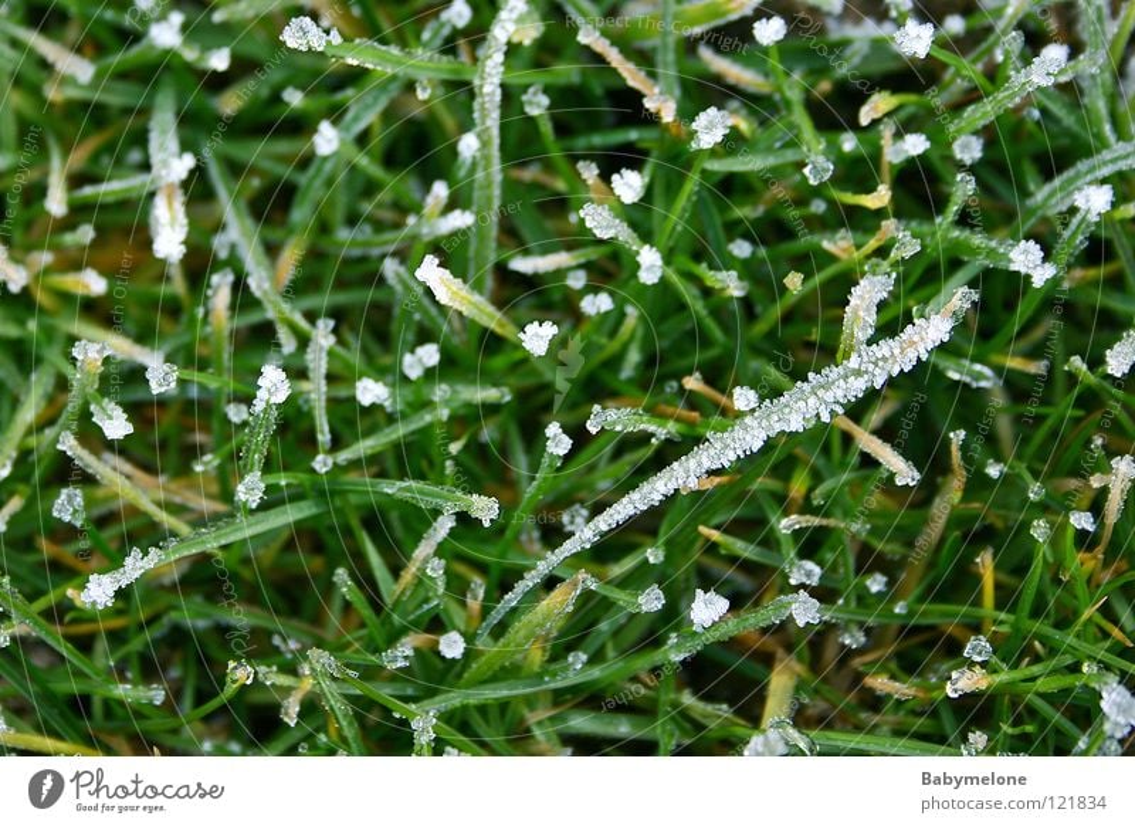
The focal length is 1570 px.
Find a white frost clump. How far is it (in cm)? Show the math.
Position in the image: (118, 578)
Edges: (84, 602), (159, 551)
Apparent size = √((159 − 84)² + (602 − 551)²) = 91 px
Real size ≈ 1.0 cm
Depth = focal length × real size ÷ apparent size = 1570 × 1.0 ÷ 91 = 17.3 cm
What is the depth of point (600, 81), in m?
0.185
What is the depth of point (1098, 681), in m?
0.167
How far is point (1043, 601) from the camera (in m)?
0.172
